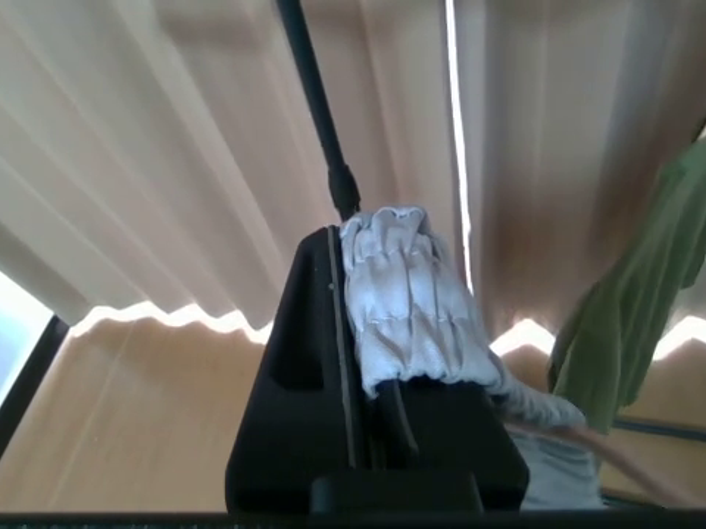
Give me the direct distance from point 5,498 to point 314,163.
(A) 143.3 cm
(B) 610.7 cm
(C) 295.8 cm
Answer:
(A) 143.3 cm
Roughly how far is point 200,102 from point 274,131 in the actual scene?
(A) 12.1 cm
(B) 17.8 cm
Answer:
(A) 12.1 cm
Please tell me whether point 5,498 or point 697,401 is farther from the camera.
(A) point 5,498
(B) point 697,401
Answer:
(A) point 5,498
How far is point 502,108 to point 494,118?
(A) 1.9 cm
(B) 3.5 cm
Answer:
(A) 1.9 cm
